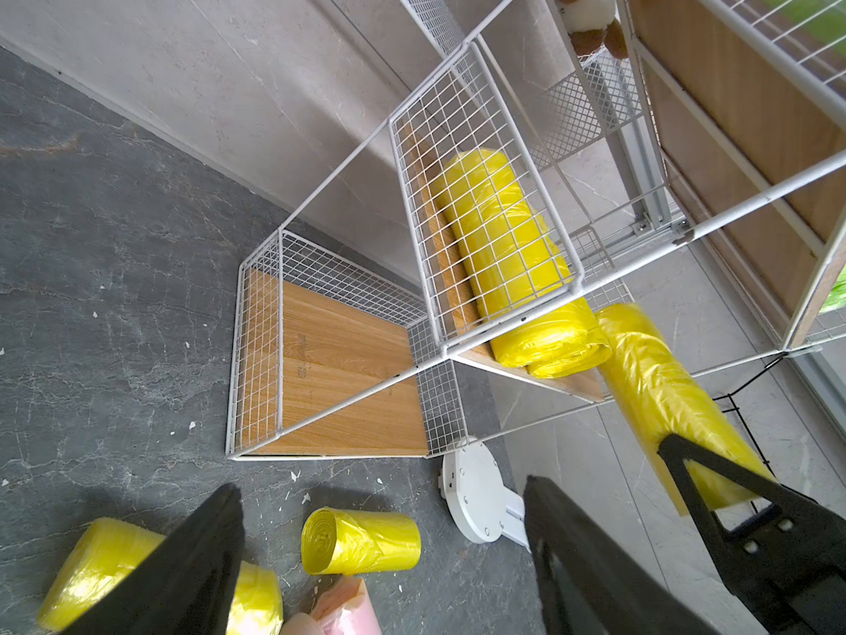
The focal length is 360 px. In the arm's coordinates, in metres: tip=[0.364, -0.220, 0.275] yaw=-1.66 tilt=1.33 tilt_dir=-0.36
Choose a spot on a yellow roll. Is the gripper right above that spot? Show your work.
Yellow roll: pixel (350, 541)
Going straight down, the gripper lands at: (89, 589)
Gap right in the picture ≈ 0.173 m
Gap up in the picture ≈ 0.041 m
Picture right, in the arm's axes = (cos(yaw), sin(yaw)) = (cos(-1.66), sin(-1.66)) = (-0.089, -0.996)
Picture up, in the arm's axes = (-sin(yaw), cos(yaw)) = (0.996, -0.089)
Move = gap right × picture right + gap up × picture up = 0.173 × (-0.089, -0.996) + 0.041 × (0.996, -0.089) = (0.025, -0.176) m
Goal = tip + move = (0.364, -0.220) + (0.025, -0.176) = (0.389, -0.396) m
Distance to move = √(0.025² + (-0.176)²) = 0.178 m
Lined up (within 0.02 m)? 0.178 ≥ 0.02, so no
